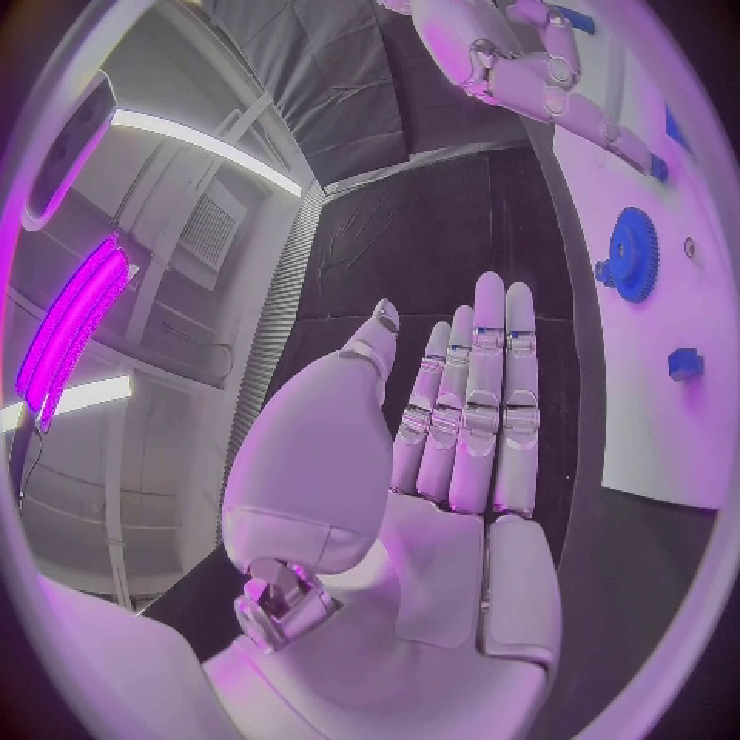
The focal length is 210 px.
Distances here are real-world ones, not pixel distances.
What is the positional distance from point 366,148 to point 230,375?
1.723 meters

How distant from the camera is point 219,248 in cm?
154.8

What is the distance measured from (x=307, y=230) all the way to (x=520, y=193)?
1409mm

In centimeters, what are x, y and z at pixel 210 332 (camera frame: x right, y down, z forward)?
(-146.5, -28.2, 154.3)

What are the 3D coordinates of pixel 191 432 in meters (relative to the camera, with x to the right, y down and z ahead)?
(-1.569, 0.423, 1.386)

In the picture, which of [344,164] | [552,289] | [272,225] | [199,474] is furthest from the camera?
[272,225]

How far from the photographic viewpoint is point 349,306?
98.3 cm

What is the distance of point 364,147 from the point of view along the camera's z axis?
0.977m

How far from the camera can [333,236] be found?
1.190 metres

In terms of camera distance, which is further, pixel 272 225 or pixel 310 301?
pixel 272 225

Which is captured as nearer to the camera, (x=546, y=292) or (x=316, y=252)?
(x=546, y=292)

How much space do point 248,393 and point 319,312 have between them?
813 millimetres

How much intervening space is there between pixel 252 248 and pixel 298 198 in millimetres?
626

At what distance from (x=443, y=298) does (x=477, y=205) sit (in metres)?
0.394

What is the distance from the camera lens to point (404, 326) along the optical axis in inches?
31.27

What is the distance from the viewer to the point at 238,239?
1658 millimetres

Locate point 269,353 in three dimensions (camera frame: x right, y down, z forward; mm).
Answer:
(-727, -98, 1353)

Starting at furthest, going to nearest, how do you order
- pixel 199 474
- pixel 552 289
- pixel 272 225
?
pixel 272 225
pixel 199 474
pixel 552 289

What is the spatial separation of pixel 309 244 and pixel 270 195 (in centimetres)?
114.0

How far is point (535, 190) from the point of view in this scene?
0.591 metres

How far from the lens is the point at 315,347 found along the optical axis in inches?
41.13

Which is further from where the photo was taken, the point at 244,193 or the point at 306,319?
the point at 244,193

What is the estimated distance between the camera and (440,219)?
81.2 centimetres
